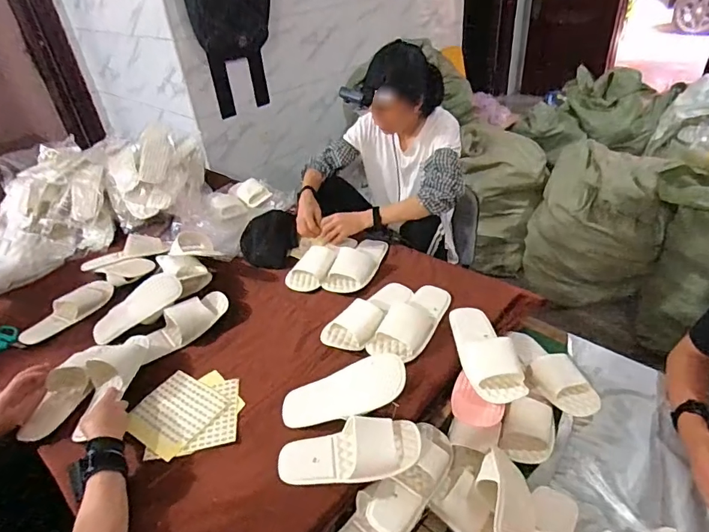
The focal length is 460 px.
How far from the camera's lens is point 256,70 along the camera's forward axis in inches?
102.40

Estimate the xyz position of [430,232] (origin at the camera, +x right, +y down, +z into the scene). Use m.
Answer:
(0.228, -0.102, 1.378)

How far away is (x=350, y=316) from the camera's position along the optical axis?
1074mm

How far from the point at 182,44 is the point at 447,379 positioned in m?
2.095

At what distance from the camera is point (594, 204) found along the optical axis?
1.987 m

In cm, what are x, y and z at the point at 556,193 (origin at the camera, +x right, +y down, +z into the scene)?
(95.6, -34.2, 217.6)

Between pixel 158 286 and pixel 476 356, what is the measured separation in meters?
0.781

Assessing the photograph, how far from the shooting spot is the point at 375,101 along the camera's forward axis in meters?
1.405

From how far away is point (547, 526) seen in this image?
30.55 inches

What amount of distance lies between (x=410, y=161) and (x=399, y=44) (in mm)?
356

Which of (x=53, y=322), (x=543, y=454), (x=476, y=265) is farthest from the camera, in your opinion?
(x=476, y=265)

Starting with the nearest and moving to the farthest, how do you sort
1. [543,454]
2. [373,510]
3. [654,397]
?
[373,510], [543,454], [654,397]

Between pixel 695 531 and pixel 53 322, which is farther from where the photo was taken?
pixel 53 322

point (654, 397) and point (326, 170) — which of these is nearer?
point (654, 397)

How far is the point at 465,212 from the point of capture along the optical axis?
64.21 inches

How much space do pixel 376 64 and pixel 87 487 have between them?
1.193 metres

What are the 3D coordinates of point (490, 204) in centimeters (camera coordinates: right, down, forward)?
(68.7, -31.0, 232.0)

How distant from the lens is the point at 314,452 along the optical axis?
2.711 feet

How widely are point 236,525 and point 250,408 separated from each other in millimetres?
226

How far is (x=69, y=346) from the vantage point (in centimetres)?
117.0

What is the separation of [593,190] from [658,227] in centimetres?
30.0

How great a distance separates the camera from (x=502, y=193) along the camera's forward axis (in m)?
2.338

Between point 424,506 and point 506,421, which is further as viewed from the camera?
point 506,421
